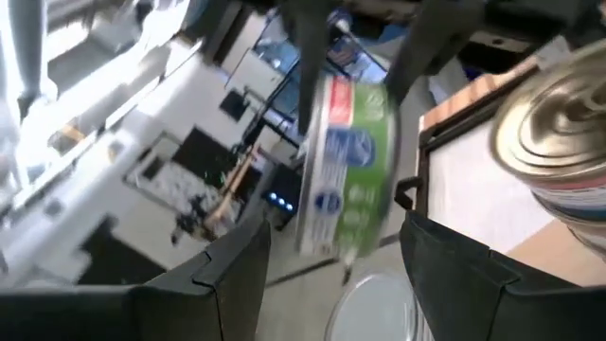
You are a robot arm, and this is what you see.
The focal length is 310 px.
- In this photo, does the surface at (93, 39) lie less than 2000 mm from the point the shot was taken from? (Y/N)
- N
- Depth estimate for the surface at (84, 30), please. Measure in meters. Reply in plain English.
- Seen from the camera, the surface at (84, 30) lies at a depth of 3.144 m.
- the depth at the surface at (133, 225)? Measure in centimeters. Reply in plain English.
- Measured from the camera, the surface at (133, 225) is 373.6 cm away.
